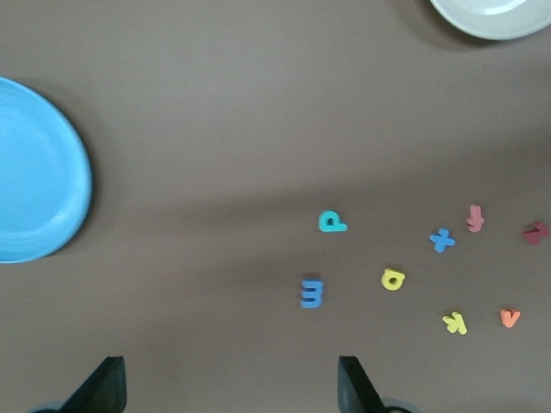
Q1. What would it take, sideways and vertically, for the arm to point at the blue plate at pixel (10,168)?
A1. Left by 259 mm, up by 107 mm

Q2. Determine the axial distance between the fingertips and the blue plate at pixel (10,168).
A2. 239 mm

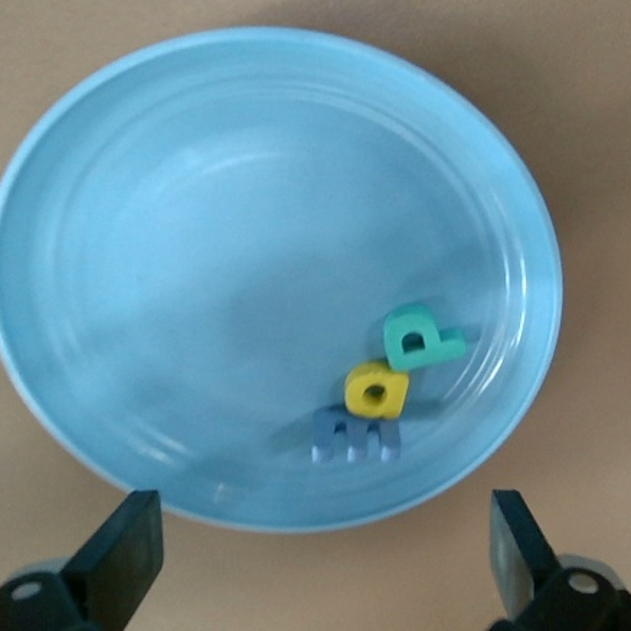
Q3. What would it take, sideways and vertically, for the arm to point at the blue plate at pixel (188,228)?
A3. Left by 52 mm, up by 81 mm

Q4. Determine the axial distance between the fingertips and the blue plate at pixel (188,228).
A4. 40 mm

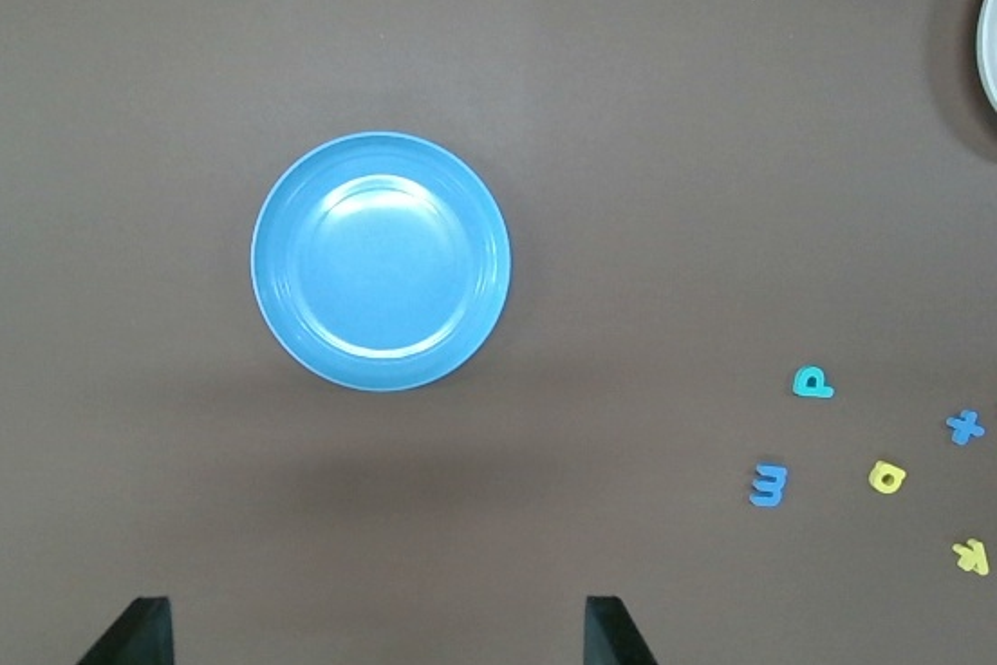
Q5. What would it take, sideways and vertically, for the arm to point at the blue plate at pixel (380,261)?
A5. Left by 25 mm, up by 96 mm

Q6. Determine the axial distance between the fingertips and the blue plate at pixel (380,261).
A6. 398 mm

